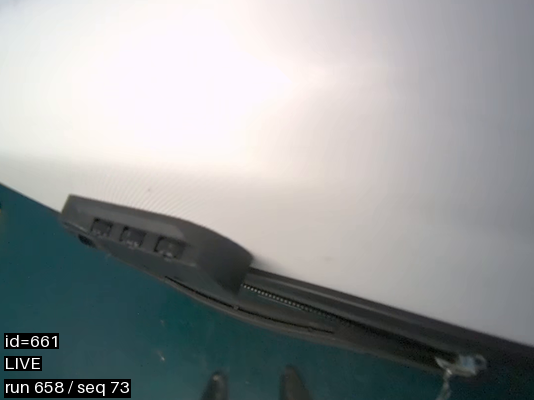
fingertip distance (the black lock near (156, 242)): 1.8 inches
